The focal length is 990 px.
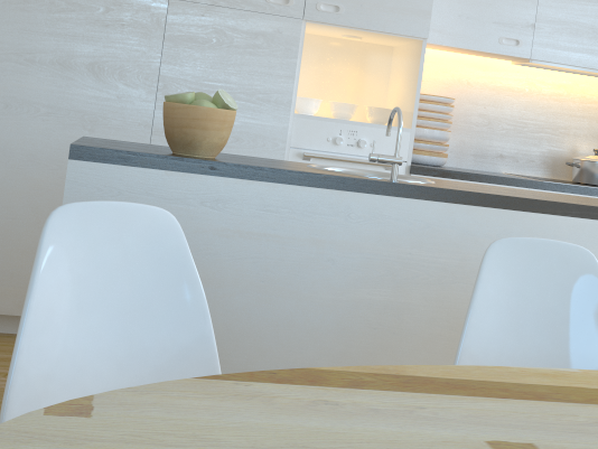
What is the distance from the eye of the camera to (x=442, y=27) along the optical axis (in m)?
4.77

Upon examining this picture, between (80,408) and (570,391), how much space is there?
29.5 inches

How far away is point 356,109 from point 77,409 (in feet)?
13.4

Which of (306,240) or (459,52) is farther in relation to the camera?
(459,52)

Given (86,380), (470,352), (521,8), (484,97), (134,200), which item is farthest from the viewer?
(484,97)

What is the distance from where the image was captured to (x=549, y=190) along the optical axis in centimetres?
475

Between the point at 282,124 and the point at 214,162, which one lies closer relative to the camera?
the point at 214,162

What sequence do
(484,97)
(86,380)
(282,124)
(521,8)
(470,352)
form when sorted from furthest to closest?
(484,97), (521,8), (282,124), (470,352), (86,380)

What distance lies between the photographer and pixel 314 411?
1268 millimetres

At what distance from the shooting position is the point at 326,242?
9.05ft

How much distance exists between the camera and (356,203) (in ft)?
9.04

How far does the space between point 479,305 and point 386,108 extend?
10.4ft

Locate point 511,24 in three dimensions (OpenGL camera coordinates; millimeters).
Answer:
(1057, 998, -4821)

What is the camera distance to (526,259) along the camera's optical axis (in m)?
2.12

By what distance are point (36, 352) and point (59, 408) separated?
522 millimetres

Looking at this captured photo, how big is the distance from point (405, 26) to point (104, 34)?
1357mm

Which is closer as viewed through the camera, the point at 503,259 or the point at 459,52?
the point at 503,259

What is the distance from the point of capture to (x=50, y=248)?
5.61 feet

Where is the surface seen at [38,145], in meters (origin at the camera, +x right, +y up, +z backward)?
(-1.11, 0.35, -4.36)

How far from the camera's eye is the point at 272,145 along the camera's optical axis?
4511 millimetres

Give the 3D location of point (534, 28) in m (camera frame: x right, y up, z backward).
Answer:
(1.18, 0.98, -4.84)

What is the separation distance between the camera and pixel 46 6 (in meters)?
4.29

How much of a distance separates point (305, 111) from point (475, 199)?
2.09 m
